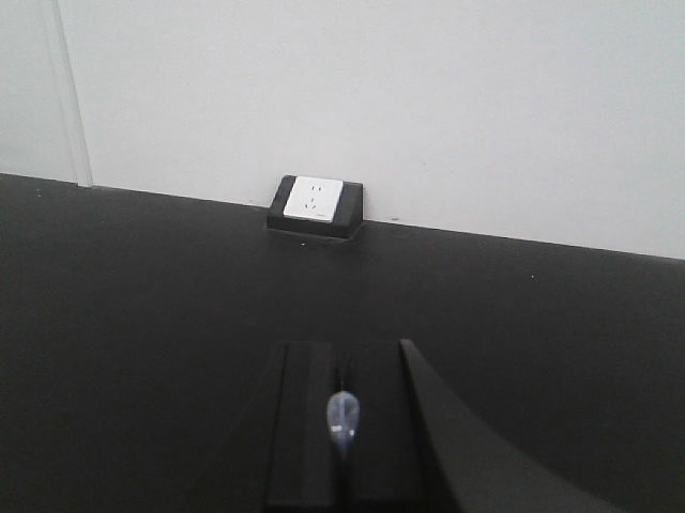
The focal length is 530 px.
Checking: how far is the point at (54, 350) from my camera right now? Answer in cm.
55.5
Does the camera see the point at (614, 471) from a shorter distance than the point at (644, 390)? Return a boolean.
true
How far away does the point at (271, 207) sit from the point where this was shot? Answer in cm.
87.1
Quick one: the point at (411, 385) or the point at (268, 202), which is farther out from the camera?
point at (268, 202)
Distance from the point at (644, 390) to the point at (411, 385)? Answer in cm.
51.9
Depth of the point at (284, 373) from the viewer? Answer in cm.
10.4
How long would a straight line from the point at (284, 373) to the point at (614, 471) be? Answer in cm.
42.7
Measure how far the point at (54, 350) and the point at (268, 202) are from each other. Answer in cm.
47.1
